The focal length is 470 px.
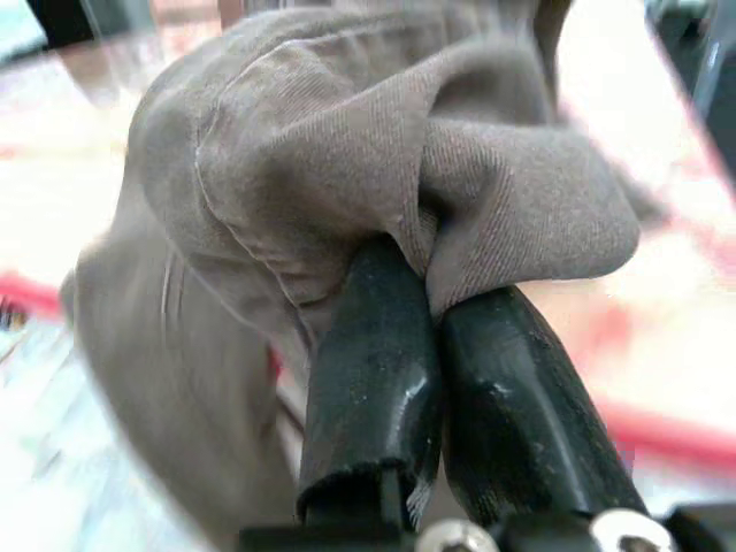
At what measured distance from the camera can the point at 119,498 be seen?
88.4 cm

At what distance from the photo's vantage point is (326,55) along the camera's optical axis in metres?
0.096

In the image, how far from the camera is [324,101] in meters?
0.085

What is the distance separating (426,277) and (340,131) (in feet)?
0.083

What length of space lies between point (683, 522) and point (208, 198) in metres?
0.084

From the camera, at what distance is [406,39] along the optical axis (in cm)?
10.7

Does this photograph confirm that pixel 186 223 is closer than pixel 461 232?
No

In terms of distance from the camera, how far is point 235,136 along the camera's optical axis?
0.079m

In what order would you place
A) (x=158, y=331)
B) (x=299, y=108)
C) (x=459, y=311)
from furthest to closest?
(x=158, y=331), (x=299, y=108), (x=459, y=311)

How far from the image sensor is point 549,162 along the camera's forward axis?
6.6 cm

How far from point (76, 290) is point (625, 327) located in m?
0.209

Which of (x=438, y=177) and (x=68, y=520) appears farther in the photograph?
(x=68, y=520)

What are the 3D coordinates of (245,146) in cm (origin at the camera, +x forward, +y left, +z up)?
(7.5, 1.9, 1.9)

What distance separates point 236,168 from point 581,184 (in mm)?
53

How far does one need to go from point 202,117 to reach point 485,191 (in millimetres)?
55

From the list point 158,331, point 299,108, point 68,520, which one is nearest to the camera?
point 299,108

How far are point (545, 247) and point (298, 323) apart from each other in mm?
57

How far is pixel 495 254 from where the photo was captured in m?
0.061

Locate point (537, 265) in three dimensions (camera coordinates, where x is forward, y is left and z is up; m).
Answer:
(0.062, -0.024, 0.000)

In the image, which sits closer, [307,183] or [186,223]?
[307,183]

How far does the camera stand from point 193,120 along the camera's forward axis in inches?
3.45

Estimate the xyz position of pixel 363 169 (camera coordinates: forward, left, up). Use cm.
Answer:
(6.8, -0.1, 1.4)

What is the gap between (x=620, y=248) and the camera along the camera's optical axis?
0.220ft
